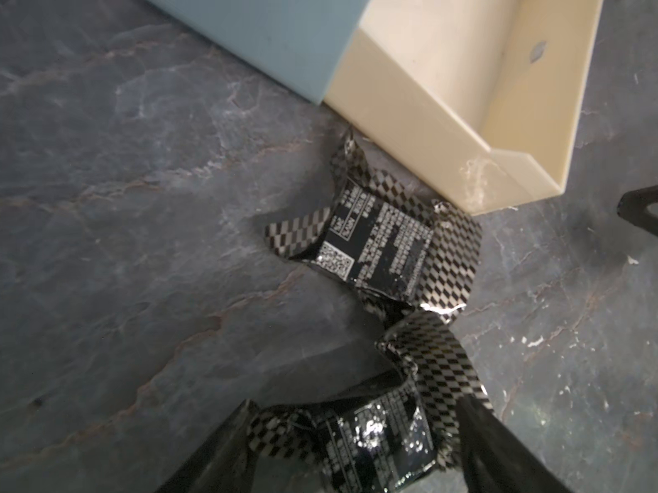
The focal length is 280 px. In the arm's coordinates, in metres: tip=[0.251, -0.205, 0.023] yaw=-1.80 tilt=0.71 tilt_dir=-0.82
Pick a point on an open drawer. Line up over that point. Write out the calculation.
Open drawer: at (402, 125)
Going straight down, the gripper lands at: (358, 409)
Error right in the picture ~ 0.013 m
Error up in the picture ~ 0.093 m
Picture right, in the arm's axes = (cos(yaw), sin(yaw)) = (cos(-1.80), sin(-1.80)) = (-0.227, -0.974)
Picture up, in the arm's axes = (-sin(yaw), cos(yaw)) = (0.974, -0.227)
Move = error right * picture right + error up * picture up = 0.013 * (-0.227, -0.974) + 0.093 * (0.974, -0.227) = (0.088, -0.034) m
New position = tip + move = (0.251, -0.205) + (0.088, -0.034) = (0.339, -0.239) m
Length of the move = sqrt(0.088**2 + (-0.034)**2) = 0.094 m
Lined up before moving (within 0.02 m)? 0.094 >= 0.02, so no
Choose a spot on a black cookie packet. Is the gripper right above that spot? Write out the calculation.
Black cookie packet: at (372, 440)
Going straight down, the gripper lands at: (358, 409)
Error right in the picture ~ 0.003 m
Error up in the picture ~ -0.007 m
Picture right, in the arm's axes = (cos(yaw), sin(yaw)) = (cos(-1.80), sin(-1.80)) = (-0.227, -0.974)
Picture up, in the arm's axes = (-sin(yaw), cos(yaw)) = (0.974, -0.227)
Move = error right * picture right + error up * picture up = 0.003 * (-0.227, -0.974) + (-0.007) * (0.974, -0.227) = (-0.007, -0.001) m
New position = tip + move = (0.251, -0.205) + (-0.007, -0.001) = (0.244, -0.206) m
Length of the move = sqrt((-0.007)**2 + (-0.001)**2) = 0.007 m
Lined up (within 0.02 m)? 0.007 < 0.02, so yes
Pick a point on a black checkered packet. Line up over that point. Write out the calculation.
Black checkered packet: at (376, 250)
Going straight down, the gripper lands at: (358, 409)
Error right in the picture ~ 0.007 m
Error up in the picture ~ 0.052 m
Picture right, in the arm's axes = (cos(yaw), sin(yaw)) = (cos(-1.80), sin(-1.80)) = (-0.227, -0.974)
Picture up, in the arm's axes = (-sin(yaw), cos(yaw)) = (0.974, -0.227)
Move = error right * picture right + error up * picture up = 0.007 * (-0.227, -0.974) + 0.052 * (0.974, -0.227) = (0.049, -0.019) m
New position = tip + move = (0.251, -0.205) + (0.049, -0.019) = (0.300, -0.224) m
Length of the move = sqrt(0.049**2 + (-0.019)**2) = 0.053 m
Lined up before moving (within 0.02 m)? 0.053 >= 0.02, so no
